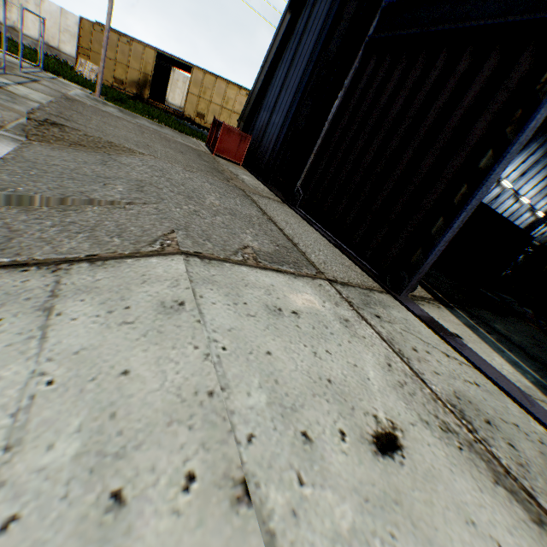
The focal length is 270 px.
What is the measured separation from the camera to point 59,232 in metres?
3.00

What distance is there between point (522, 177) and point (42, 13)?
39.2 meters

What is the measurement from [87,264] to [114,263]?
0.23 m

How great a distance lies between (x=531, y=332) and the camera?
24.5ft

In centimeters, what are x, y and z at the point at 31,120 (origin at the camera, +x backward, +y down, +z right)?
(-517, -288, -458)

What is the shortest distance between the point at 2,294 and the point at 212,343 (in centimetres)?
170

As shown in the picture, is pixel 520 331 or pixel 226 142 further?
pixel 226 142

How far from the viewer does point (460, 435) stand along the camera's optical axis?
93.2 inches

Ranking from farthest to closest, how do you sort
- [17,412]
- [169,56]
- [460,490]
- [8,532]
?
[169,56] > [460,490] > [17,412] > [8,532]

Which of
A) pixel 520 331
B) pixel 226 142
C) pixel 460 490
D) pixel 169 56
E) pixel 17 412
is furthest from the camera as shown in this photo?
pixel 169 56

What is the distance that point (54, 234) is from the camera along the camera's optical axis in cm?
296

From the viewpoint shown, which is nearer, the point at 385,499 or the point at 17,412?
the point at 17,412

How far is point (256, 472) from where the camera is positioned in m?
1.40

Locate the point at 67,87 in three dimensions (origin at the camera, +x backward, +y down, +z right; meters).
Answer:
(-12.73, -8.65, -9.60)

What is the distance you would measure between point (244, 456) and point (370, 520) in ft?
2.43

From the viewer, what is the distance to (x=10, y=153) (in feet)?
14.6

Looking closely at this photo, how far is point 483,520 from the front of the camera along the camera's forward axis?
1733 mm

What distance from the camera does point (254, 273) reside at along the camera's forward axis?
333 centimetres

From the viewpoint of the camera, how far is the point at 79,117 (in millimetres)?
6438

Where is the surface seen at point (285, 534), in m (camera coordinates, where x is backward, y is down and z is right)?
(-1.23, 1.17, 0.05)

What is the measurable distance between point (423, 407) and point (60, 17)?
111 ft

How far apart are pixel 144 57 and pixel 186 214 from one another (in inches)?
873

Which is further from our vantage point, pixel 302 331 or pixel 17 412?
pixel 302 331
